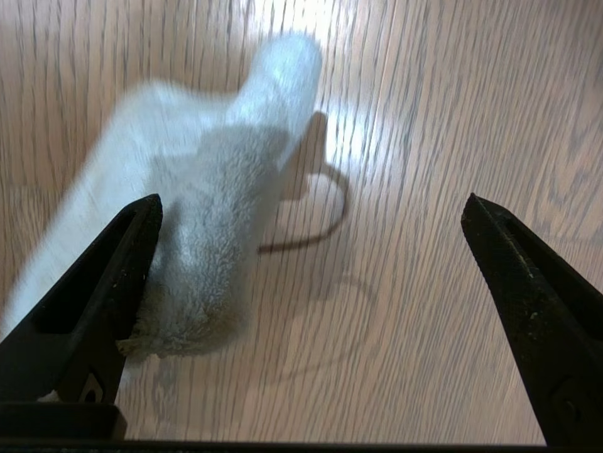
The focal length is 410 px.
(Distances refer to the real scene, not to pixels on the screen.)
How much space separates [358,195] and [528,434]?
303 millimetres

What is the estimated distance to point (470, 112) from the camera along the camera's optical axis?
308 mm

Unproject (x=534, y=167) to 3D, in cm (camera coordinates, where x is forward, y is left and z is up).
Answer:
(32.7, -18.3, 4.7)

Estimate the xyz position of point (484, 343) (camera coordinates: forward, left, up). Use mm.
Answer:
(367, -162, -104)

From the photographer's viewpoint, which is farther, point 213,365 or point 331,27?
point 213,365

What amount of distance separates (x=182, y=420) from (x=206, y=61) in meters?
0.298

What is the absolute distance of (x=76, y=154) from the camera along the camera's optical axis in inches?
11.03

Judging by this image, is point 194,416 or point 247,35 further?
point 194,416

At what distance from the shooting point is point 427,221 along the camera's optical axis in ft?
1.074

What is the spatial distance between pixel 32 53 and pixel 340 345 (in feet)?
1.039

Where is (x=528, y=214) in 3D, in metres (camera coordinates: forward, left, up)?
(0.336, -0.183, 0.010)

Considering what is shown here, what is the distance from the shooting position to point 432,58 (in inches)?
11.54

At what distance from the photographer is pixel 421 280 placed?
1.120 ft

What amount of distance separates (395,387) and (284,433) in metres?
0.107

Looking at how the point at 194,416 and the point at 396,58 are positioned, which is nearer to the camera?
the point at 396,58

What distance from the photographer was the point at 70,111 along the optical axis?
27.2 cm

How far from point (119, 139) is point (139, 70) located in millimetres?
49

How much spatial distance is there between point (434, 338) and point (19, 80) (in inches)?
14.84

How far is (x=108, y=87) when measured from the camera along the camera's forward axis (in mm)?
271

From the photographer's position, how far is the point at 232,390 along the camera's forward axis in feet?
1.143

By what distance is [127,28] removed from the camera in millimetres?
262
